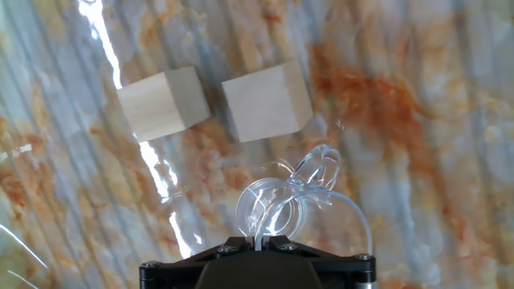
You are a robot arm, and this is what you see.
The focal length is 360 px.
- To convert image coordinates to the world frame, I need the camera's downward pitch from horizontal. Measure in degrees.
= 64
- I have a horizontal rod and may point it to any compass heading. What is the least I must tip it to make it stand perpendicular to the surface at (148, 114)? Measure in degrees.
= 89
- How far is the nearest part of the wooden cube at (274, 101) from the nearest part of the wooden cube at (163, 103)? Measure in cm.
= 5.1
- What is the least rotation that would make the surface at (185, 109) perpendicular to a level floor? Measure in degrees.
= 0
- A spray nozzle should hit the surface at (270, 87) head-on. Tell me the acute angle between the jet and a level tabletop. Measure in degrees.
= 89
